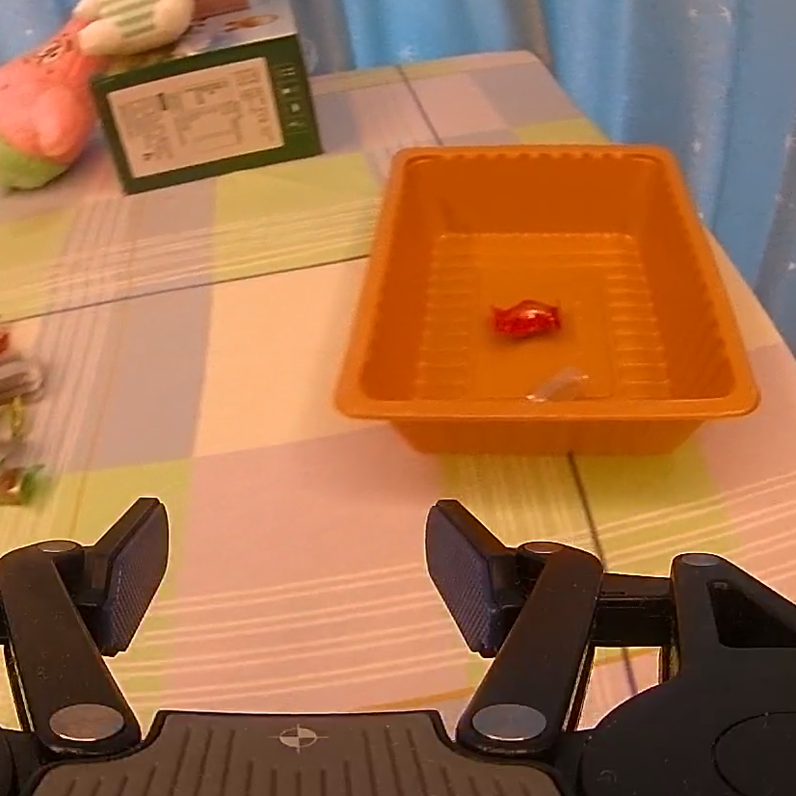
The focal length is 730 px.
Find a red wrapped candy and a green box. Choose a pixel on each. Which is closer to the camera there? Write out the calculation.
Red wrapped candy: pixel (526, 319), depth ≈ 44.5 cm
Green box: pixel (213, 124), depth ≈ 66.7 cm
Compare the depths: 44.5 < 66.7
Closer: red wrapped candy
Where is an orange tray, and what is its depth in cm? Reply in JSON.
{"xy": [704, 264], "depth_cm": 38.2}
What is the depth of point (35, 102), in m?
0.706
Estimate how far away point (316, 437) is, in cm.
43.1
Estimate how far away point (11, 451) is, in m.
0.460
